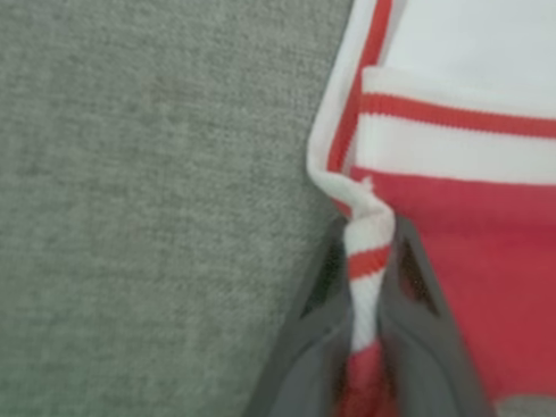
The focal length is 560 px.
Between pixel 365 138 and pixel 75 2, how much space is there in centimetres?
5.7

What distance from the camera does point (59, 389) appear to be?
0.280ft

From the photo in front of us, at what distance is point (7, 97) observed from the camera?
96mm

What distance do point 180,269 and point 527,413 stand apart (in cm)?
6.7

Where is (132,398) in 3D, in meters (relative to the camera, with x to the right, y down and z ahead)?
(-0.022, 0.029, 0.086)

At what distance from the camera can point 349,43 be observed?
0.363 feet

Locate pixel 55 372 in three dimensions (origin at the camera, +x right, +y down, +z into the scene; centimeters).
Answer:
(-3.3, 2.4, 8.6)

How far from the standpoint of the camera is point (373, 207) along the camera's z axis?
93 mm

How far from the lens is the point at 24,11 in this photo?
101 mm

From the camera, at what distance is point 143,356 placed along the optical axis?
3.46 inches

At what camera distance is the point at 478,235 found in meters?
0.102

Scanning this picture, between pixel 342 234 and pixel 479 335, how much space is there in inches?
1.22

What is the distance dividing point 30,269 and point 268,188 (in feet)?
0.129

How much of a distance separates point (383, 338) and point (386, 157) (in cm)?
3.8

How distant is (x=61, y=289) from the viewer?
0.089 m

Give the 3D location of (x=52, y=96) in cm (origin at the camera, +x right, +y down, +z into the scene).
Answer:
(-3.7, -1.9, 9.7)

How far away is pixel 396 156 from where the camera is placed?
0.102 meters

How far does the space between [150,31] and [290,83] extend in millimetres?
26
